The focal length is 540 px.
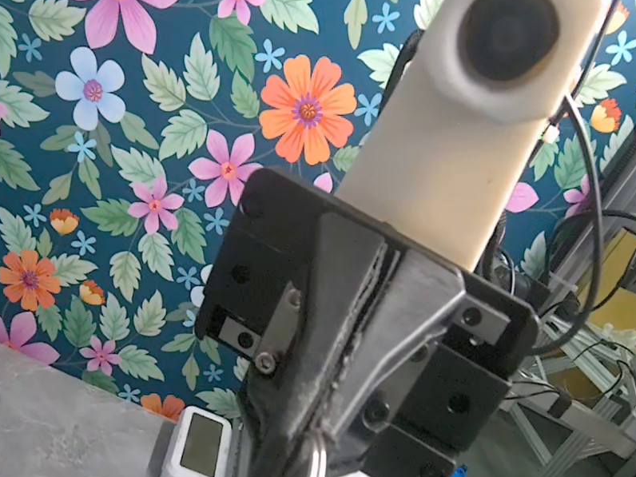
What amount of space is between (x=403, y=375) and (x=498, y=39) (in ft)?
0.274

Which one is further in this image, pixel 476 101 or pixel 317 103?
pixel 317 103

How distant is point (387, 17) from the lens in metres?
0.677

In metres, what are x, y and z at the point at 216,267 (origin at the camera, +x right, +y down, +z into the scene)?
(-0.035, 0.010, 0.180)

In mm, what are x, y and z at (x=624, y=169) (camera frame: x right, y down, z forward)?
(377, -72, 724)

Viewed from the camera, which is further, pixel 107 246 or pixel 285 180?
pixel 107 246

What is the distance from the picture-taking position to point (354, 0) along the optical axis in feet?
2.196

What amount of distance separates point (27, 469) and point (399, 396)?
54.8cm

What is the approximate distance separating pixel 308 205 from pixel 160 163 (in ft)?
1.919

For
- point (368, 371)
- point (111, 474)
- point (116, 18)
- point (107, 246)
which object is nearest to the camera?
point (368, 371)

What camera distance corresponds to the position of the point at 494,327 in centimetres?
17.4

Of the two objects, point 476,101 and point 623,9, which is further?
point 623,9

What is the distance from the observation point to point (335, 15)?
2.208 ft

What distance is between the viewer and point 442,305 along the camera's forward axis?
0.479ft

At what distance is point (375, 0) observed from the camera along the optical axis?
2.201 ft

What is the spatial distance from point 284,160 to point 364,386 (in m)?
0.613

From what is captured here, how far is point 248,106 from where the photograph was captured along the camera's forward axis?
2.281 feet

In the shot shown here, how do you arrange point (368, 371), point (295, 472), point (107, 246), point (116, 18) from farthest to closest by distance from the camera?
point (107, 246), point (116, 18), point (368, 371), point (295, 472)

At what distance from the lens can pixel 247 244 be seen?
17.5 cm

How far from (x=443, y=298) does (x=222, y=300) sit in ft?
0.249

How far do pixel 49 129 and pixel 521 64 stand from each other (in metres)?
0.684

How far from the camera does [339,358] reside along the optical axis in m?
0.121

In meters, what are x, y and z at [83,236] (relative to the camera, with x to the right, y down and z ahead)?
(-0.329, 0.000, 0.729)
